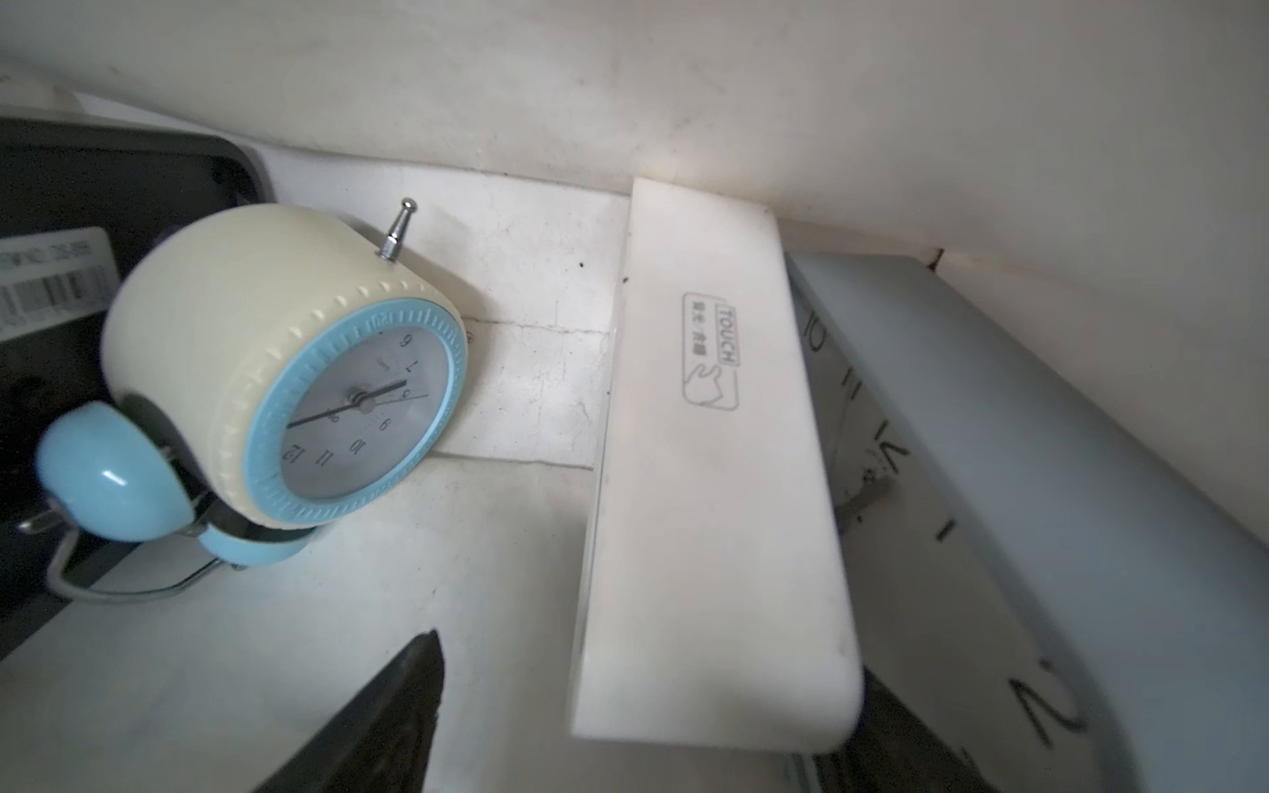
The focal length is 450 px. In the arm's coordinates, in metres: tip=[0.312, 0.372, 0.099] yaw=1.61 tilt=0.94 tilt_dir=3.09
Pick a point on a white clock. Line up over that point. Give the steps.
White clock: pixel (714, 481)
Spot straight below the gripper: (622, 653)
Gap right in the picture ≈ 0.014 m
Gap up in the picture ≈ 0.026 m
Picture right, in the arm's axes = (cos(yaw), sin(yaw)) = (cos(1.61), sin(1.61)) = (-0.039, 0.999)
Picture up, in the arm's axes = (-sin(yaw), cos(yaw)) = (-0.999, -0.039)
Move = gap right × picture right + gap up × picture up = 0.014 × (-0.039, 0.999) + 0.026 × (-0.999, -0.039) = (-0.027, 0.013) m
New position = tip + move = (0.312, 0.372) + (-0.027, 0.013) = (0.285, 0.385) m
Length of the move = √((-0.027)² + 0.013²) = 0.030 m
Lined up before the move (within 0.02 m)? 0.030 ≥ 0.02, so no
